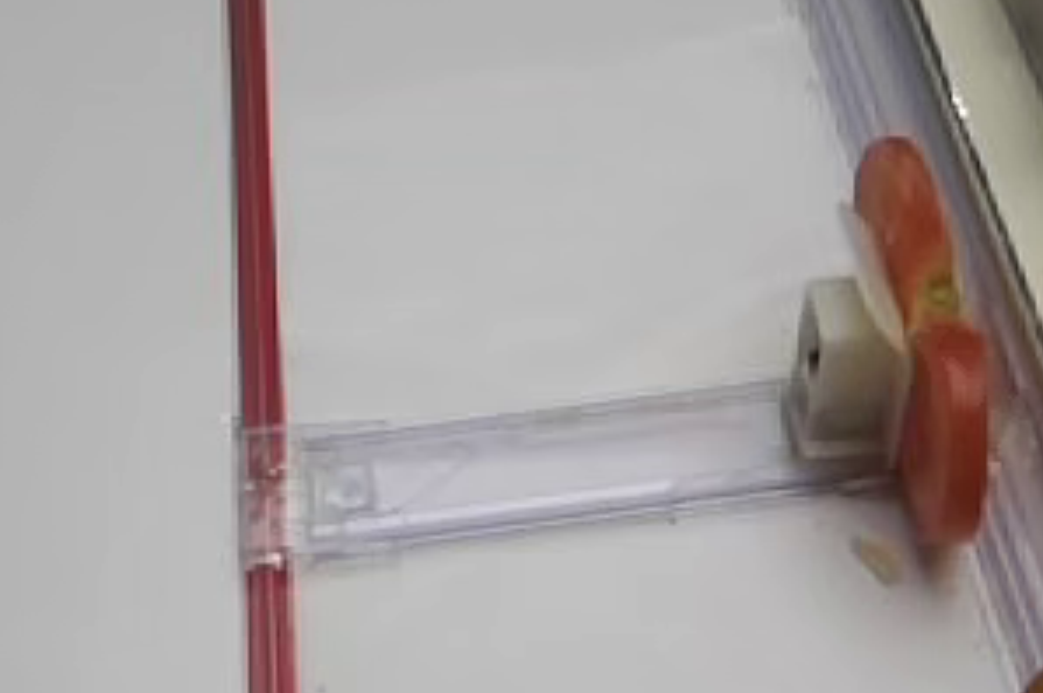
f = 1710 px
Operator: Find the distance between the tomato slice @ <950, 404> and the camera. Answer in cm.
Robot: 34.5 cm
